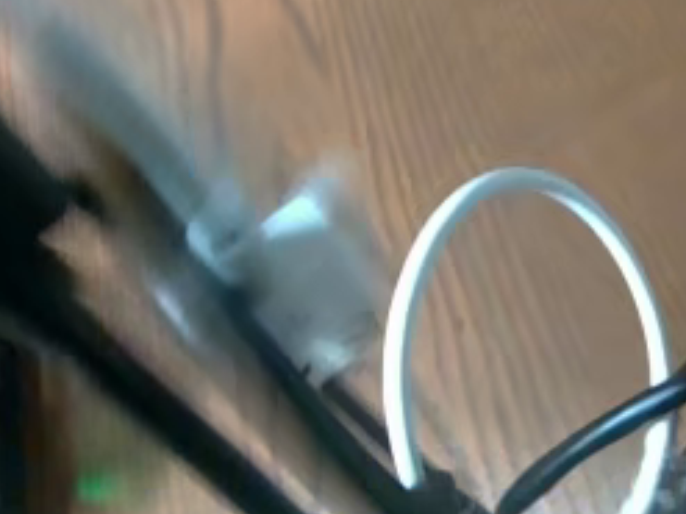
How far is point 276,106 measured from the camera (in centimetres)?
48.1

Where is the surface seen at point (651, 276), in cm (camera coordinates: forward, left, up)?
(33.0, -11.7, -0.8)

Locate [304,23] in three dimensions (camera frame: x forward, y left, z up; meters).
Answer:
(0.498, 0.019, 0.126)

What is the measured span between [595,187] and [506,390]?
91 millimetres

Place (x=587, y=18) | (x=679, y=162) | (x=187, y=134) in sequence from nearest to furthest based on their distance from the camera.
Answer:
1. (x=679, y=162)
2. (x=587, y=18)
3. (x=187, y=134)

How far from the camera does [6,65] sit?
633 mm

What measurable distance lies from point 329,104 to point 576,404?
210 millimetres

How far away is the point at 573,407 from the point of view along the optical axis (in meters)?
0.326

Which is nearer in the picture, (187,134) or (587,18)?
(587,18)

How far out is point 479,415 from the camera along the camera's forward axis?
34.6 cm

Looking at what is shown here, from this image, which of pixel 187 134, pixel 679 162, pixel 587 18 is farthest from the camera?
pixel 187 134

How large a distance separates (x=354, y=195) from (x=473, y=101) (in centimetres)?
7.1

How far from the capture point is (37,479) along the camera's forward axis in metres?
0.456

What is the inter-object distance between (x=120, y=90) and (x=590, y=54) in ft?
0.945

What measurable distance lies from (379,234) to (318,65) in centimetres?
11.6

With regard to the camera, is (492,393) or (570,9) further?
(570,9)

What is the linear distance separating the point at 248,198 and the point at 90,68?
17.9cm

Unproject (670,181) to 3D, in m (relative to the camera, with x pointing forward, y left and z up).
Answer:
(0.342, -0.130, 0.030)

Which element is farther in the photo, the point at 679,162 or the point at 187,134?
the point at 187,134

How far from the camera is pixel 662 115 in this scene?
1.168 ft

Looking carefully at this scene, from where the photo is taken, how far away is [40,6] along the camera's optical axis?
0.643m

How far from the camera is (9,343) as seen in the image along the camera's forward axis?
1.637 feet

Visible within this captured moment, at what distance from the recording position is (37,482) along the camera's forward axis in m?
0.456
